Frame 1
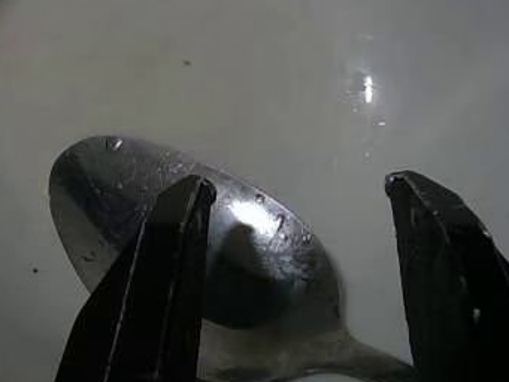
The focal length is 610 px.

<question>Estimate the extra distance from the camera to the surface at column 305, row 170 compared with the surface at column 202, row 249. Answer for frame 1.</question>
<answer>about 49 mm</answer>
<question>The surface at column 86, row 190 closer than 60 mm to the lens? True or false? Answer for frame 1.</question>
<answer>false</answer>
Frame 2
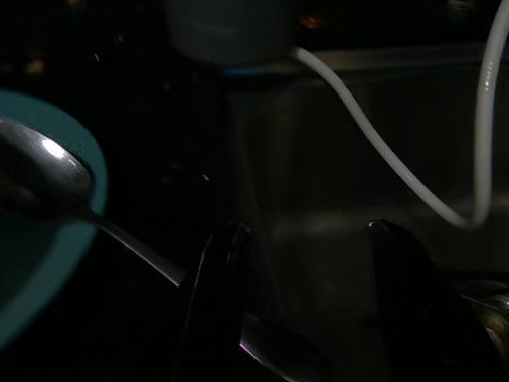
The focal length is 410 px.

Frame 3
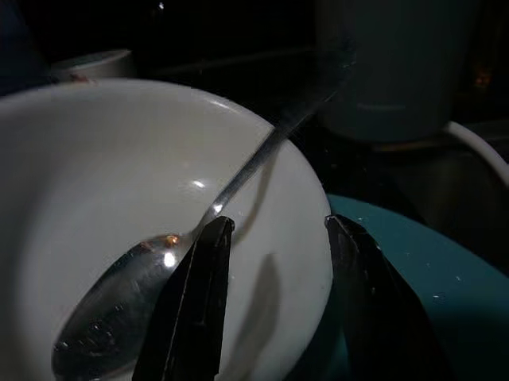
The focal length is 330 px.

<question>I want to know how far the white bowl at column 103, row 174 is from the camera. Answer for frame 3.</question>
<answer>about 161 mm</answer>
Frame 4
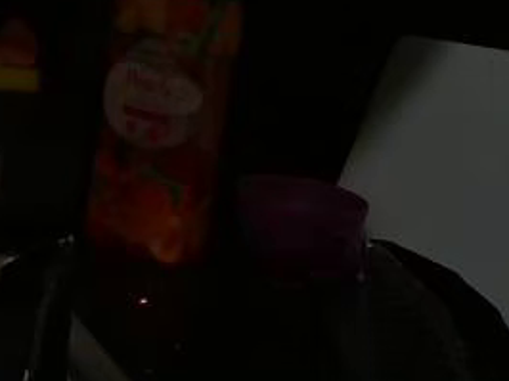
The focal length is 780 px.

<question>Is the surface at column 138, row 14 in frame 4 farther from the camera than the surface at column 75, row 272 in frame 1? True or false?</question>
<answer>true</answer>
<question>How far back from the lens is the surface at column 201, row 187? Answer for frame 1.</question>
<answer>about 99 mm</answer>
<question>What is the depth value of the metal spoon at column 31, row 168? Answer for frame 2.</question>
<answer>about 206 mm</answer>
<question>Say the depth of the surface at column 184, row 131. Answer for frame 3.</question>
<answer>about 168 mm</answer>
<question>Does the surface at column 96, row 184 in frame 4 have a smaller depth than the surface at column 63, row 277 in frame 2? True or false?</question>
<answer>false</answer>
